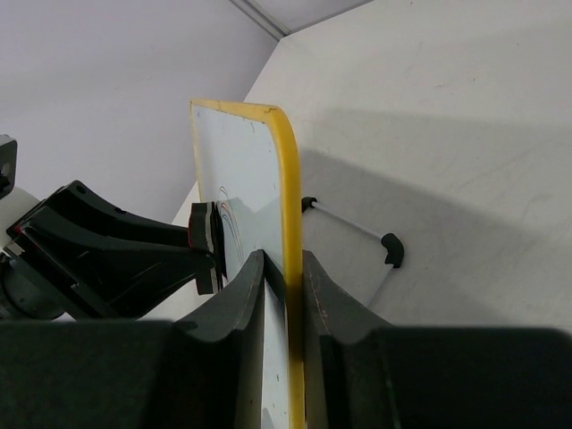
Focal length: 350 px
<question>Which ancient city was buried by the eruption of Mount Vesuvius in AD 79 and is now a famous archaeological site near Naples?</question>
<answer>The city was Pompeii.</answer>
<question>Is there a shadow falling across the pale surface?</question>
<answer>Yes, there is.</answer>
<question>What is the true 3D distance from the point at [207, 246] to the point at [445, 370]?</question>
<answer>Approximately 23.8 centimetres.</answer>
<question>Can you tell how far the point at [197, 330] is from the camera?</question>
<answer>Approximately 6.9 centimetres.</answer>
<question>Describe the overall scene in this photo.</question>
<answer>Dark gripper fingers at the bottom of the view meet a flat white panel with a yellow edge, while another black robotic gripper or arm reaches in from the left. Behind them is a pale surface with a soft shadow and a thin rod with black ends. A plain grey area fills the upper left.</answer>
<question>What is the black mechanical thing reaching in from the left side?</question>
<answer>It appears to be part of another robot arm or gripper.</answer>
<question>Camera-to-point at [207, 246] range?</question>
<answer>Approximately 25.8 centimetres.</answer>
